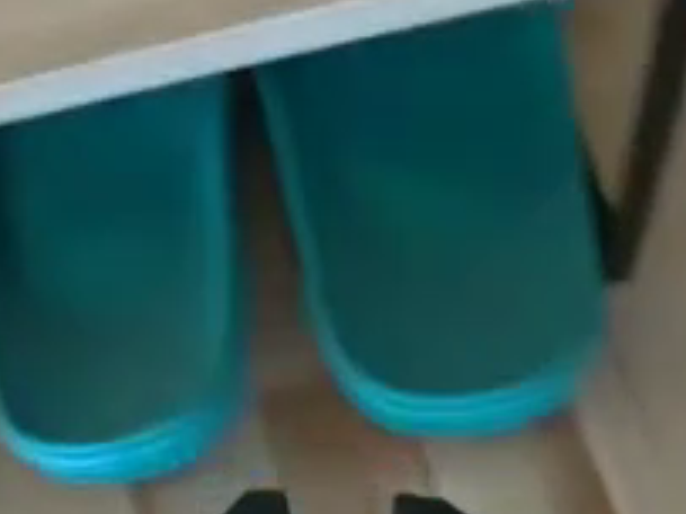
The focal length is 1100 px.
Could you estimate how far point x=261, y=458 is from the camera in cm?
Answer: 31.6 cm.
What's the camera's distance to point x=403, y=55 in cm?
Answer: 34.6 cm.
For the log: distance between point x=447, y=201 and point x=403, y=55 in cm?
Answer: 5.3 cm.
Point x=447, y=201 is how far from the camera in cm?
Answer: 32.2 cm.
